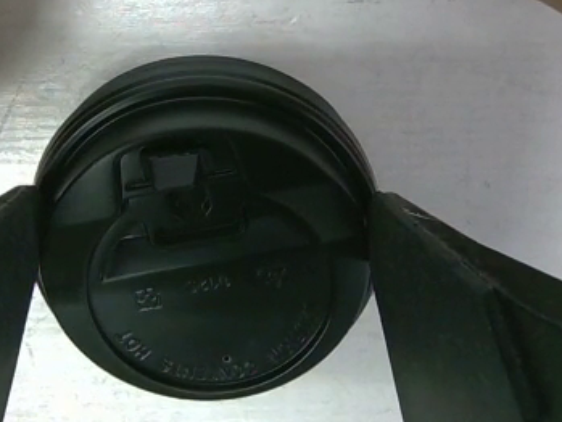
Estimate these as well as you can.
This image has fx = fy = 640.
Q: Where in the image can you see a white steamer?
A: This photo doesn't show any white steamer.
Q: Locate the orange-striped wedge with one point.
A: This photo doesn't show any orange-striped wedge.
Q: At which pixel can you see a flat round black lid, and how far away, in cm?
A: (203, 290), 14.7 cm
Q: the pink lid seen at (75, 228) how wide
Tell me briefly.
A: I'd need a view that shows the pink lid, and this one doesn't.
